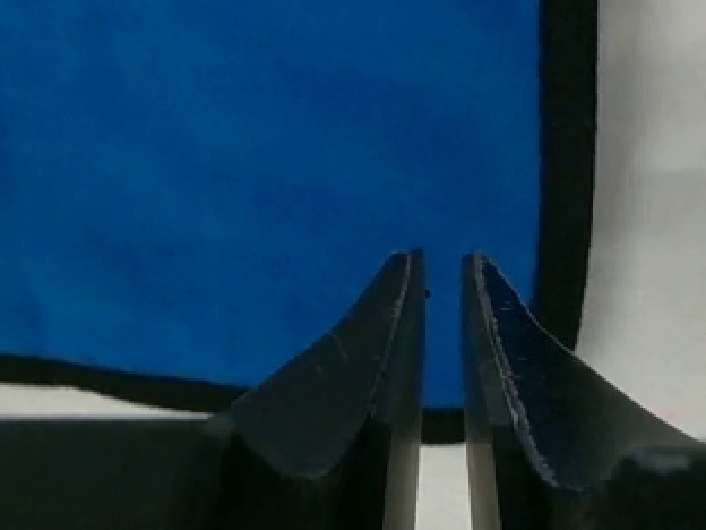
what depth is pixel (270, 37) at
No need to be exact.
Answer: 19 centimeters from the camera.
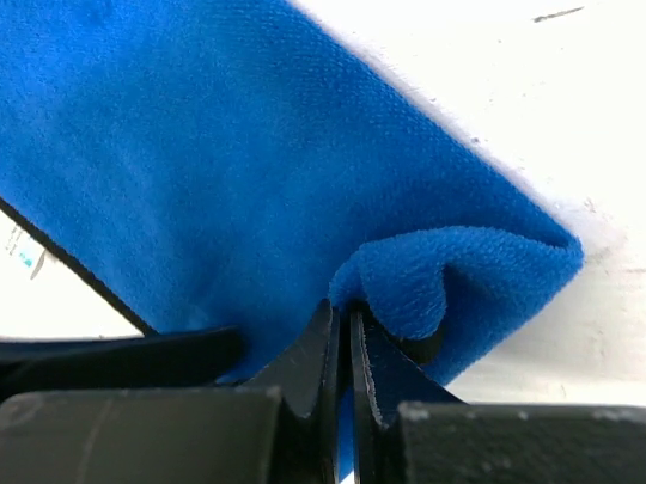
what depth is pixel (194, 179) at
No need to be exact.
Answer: 16 centimeters from the camera.
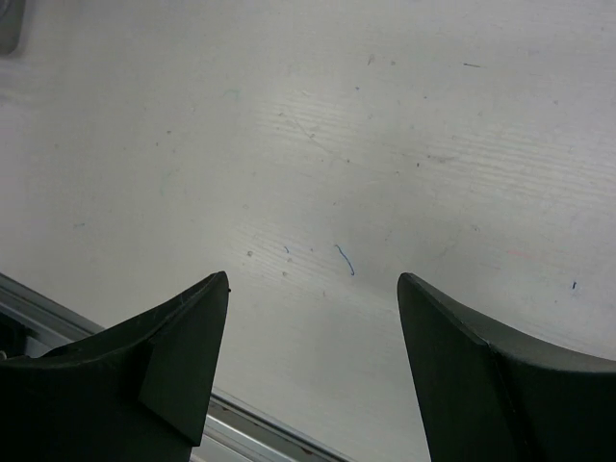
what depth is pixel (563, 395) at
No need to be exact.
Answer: 5 centimeters from the camera.
